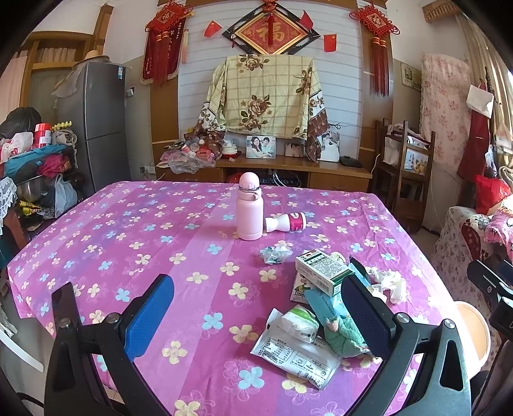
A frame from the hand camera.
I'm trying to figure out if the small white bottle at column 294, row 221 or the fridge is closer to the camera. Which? The small white bottle is the nearer one.
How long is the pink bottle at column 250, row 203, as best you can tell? Probably 7 inches.
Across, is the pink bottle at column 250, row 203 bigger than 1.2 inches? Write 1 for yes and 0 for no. 1
